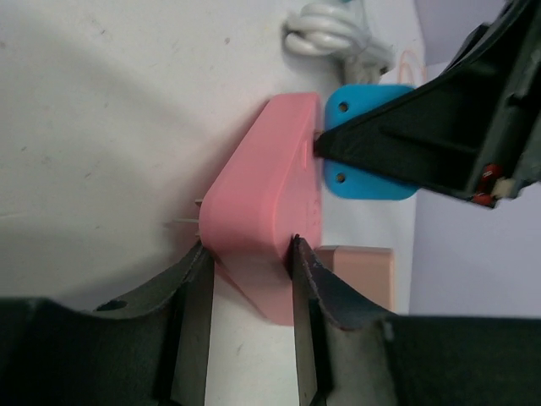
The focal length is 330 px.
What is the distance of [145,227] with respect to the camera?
142mm

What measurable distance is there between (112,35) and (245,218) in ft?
0.29

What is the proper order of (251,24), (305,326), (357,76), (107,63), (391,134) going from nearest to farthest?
(305,326)
(107,63)
(391,134)
(251,24)
(357,76)

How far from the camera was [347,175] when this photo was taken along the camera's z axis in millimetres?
192

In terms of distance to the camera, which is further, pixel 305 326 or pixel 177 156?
pixel 177 156

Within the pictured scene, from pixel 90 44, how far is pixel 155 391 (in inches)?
4.67

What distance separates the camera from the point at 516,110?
0.15 meters

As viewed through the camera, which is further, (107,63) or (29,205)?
(107,63)

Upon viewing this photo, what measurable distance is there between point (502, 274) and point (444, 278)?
10.4cm

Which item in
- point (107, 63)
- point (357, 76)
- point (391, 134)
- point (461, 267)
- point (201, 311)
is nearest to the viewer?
point (201, 311)

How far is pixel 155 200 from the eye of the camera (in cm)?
14.7

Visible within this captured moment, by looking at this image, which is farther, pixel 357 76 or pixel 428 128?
pixel 357 76

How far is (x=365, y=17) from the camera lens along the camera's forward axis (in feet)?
1.26

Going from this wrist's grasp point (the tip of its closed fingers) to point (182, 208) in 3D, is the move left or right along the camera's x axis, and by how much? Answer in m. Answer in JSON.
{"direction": "left", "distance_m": 0.036}

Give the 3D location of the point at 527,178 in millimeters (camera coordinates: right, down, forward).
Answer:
(121, -13, 154)

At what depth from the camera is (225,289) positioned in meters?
0.19

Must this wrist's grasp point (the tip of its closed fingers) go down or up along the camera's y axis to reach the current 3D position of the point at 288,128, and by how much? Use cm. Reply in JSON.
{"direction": "up", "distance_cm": 5.6}

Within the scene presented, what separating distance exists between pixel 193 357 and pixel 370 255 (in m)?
0.12

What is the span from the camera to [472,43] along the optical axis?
0.18m

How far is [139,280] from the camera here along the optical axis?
0.14m

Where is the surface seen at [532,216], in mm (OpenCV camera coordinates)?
(512, 23, 635)

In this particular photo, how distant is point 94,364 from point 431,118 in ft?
0.59

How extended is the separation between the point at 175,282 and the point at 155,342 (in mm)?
28

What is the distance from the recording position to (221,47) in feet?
0.59

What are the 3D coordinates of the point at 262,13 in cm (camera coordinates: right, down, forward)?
(-0.4, -12.4, 21.1)

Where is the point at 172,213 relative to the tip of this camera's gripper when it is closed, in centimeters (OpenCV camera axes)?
(-3.9, -1.4, 0.5)

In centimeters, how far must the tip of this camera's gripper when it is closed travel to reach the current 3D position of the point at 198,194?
4.3
